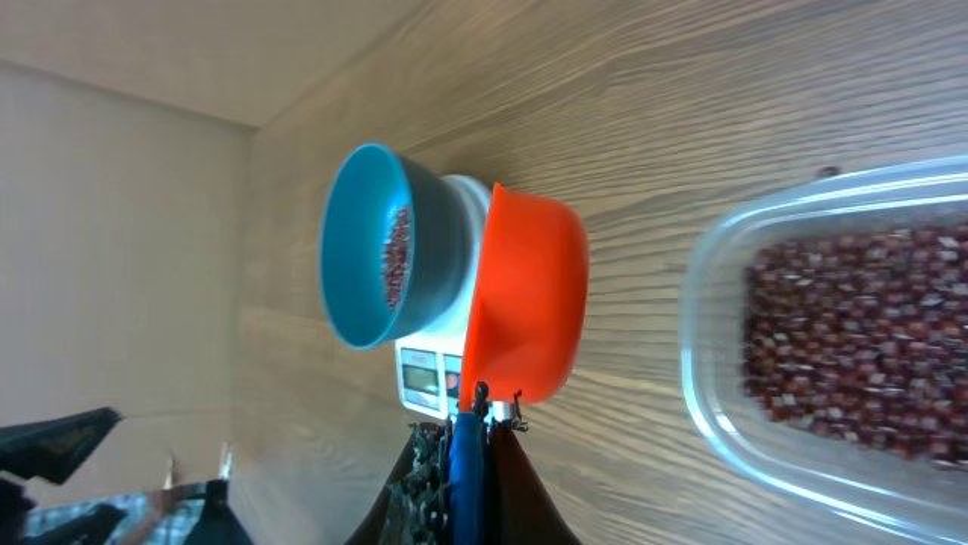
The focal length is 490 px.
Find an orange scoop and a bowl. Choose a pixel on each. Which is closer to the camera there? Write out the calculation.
Orange scoop: pixel (533, 270), depth ≈ 12.1 cm
Bowl: pixel (381, 183), depth ≈ 45.4 cm
Depths: 12.1 < 45.4
Closer to the camera: orange scoop
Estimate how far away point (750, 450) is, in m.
0.199
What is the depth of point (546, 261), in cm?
12.2
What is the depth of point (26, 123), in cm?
81.7
